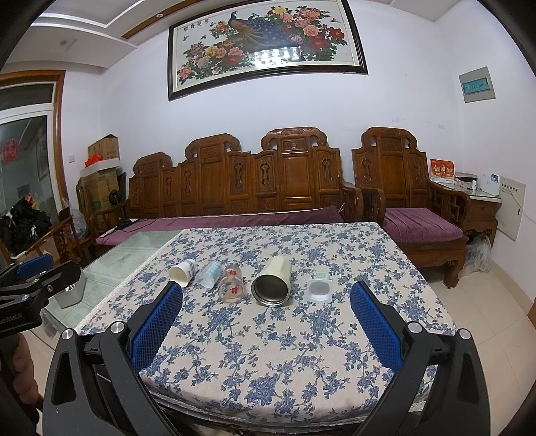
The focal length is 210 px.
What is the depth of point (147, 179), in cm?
182.4
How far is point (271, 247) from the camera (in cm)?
77.6
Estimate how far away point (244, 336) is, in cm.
38.7
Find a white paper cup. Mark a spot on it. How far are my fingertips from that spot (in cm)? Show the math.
Where the fingertips would meet: pixel (268, 283), depth ≈ 12.9 cm
White paper cup: pixel (181, 273), depth ≈ 56.1 cm
Forward = object depth − fingertip depth = 56.1 − 12.9 = 43.2 cm
Right of the fingertips ≈ -25.3 cm
Down from the fingertips ≈ 10.2 cm
Total distance = √(forward² + right² + down²) = √(43.2² + (-25.3)² + 10.2²) = 51.1 cm
